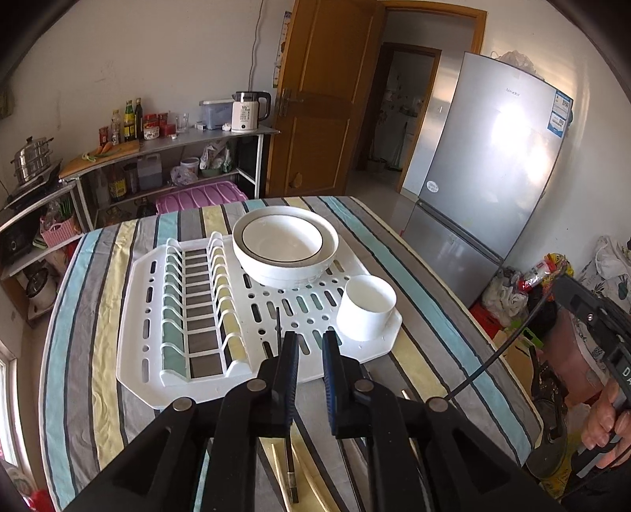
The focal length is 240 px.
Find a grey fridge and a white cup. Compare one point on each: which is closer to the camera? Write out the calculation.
Grey fridge: at (500, 199), depth ≈ 68.9 cm
White cup: at (369, 299), depth ≈ 31.9 cm
Comparison: 31.9 < 68.9
Closer to the camera: white cup
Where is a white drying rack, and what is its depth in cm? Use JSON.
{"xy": [198, 320], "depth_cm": 29.8}
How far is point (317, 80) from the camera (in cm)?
116.6
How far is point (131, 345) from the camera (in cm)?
23.9
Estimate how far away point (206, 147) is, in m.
1.226
